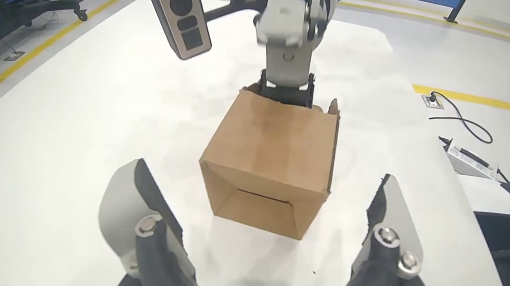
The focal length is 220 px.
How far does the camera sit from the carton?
The carton sits about 14.4 cm away.
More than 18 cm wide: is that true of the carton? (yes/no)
No.
